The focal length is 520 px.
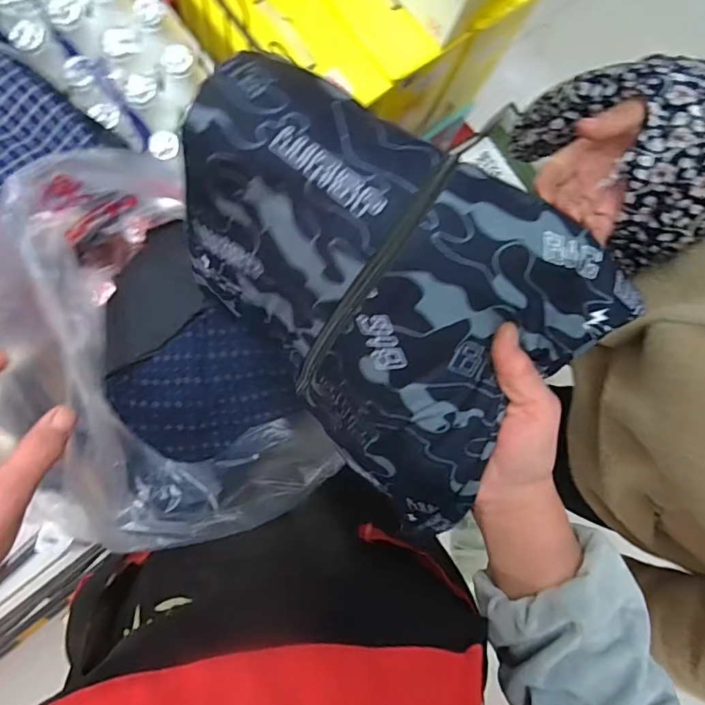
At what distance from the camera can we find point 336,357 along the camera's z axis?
0.317 meters

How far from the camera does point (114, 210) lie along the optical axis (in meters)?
0.452

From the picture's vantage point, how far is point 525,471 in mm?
318

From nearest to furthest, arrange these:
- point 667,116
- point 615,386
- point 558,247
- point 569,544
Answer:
point 558,247 → point 569,544 → point 667,116 → point 615,386

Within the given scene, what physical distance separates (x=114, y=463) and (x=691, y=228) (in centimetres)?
48.6

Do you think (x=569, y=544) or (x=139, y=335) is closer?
(x=569, y=544)

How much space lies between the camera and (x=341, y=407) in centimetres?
34.4

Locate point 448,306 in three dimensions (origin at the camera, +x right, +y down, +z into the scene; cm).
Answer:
(5.2, -2.5, 28.4)

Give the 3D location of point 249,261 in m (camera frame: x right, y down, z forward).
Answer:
(-0.063, -0.056, 0.318)

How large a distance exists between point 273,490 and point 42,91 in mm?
402

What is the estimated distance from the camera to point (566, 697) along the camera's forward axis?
324 mm

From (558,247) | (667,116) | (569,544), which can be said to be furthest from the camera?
(667,116)

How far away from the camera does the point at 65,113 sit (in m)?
0.457

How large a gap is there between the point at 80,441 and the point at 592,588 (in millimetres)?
344

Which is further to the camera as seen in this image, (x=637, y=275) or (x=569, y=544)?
(x=637, y=275)

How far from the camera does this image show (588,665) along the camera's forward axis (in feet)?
1.047

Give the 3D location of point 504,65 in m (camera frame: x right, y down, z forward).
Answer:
(0.456, -0.864, 1.566)

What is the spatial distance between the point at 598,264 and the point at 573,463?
0.364m

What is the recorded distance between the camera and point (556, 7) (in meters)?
1.511

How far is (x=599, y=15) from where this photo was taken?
60.16 inches

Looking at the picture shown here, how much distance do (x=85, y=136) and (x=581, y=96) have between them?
428 millimetres

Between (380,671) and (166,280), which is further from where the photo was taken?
(166,280)

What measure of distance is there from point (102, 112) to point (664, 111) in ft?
1.641
